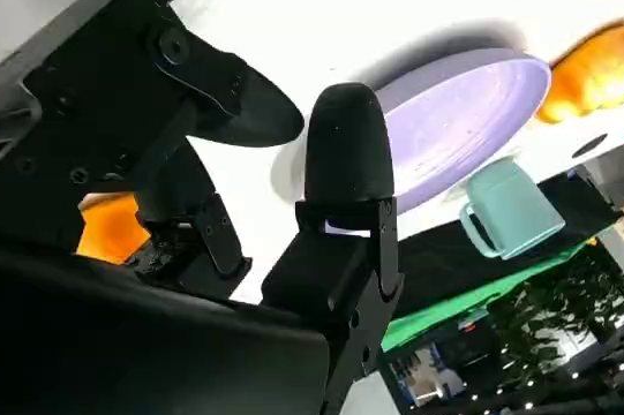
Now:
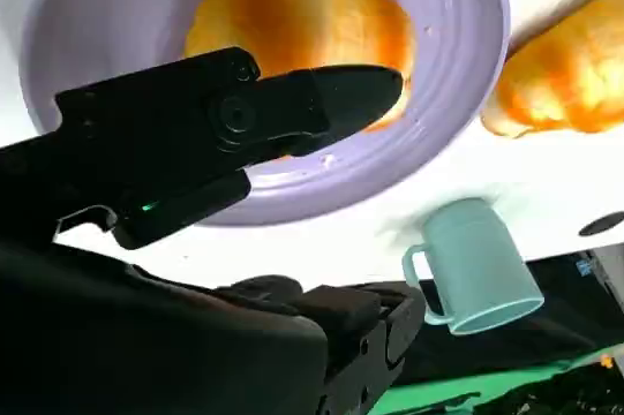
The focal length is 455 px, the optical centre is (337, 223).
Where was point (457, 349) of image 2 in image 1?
[480, 263]
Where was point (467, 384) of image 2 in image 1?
[490, 288]
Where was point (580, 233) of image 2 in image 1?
[573, 156]
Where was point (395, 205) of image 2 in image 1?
hidden
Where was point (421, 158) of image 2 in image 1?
[483, 156]
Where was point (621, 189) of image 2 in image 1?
[603, 122]
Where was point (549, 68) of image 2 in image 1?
[567, 91]
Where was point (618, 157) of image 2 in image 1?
hidden
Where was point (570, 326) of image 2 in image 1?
hidden
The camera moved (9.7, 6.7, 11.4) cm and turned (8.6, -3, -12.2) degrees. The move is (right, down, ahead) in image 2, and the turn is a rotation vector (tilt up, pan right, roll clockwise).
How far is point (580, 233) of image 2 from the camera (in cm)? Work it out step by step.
In image 1: (573, 156)
Lens distortion: small
Corrected for the turn = (573, 156) rotated by (-8.6, 3, 12.2) degrees = (605, 278)
Disparity in y = 278 - 233 = 45 px
Pixels from centre = 278 - 223 = 55 px
Depth = (focal length × move down - pixels from centre × move ahead) / disparity = (455 × 6.7 - 55 × 11.4) / 45 = (3048.5 - 627) / 45 = 2421.5 / 45 = 53.8 cm
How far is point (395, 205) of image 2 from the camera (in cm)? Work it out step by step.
In image 1: hidden, so can't triangulate
Estimated depth ≈ 35.6 cm
